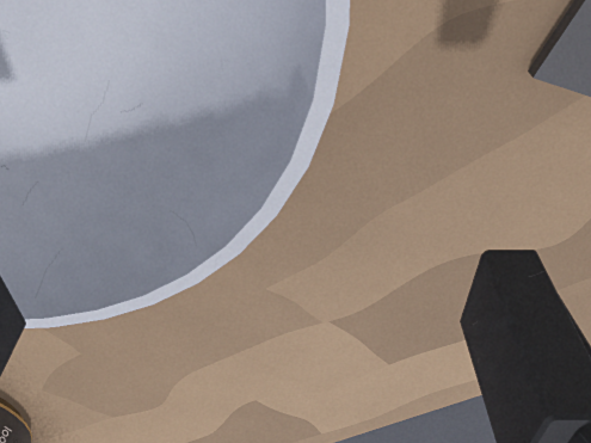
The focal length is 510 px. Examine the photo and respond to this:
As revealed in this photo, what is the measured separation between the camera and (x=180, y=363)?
0.177m

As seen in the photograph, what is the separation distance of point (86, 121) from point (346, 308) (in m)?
0.092

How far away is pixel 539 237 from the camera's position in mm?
139

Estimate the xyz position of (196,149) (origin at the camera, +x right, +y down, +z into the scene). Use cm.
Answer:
(-1.9, -1.4, 10.0)

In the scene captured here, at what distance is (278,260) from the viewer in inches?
5.65

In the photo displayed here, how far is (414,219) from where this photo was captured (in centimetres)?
13.4

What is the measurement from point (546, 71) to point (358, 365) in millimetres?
114

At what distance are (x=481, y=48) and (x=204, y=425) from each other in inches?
6.76

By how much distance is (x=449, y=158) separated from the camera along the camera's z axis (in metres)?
0.121

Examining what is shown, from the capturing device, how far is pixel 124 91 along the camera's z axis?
103 mm

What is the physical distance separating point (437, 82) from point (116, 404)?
163 millimetres

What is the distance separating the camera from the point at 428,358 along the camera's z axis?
0.580 feet

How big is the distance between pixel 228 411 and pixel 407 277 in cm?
9.5

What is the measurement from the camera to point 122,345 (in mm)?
169

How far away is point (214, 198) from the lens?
0.097m

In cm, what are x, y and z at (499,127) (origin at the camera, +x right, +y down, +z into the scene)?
(4.6, -2.1, 11.5)

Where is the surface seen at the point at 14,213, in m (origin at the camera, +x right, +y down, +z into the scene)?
(-0.061, -0.002, 0.112)
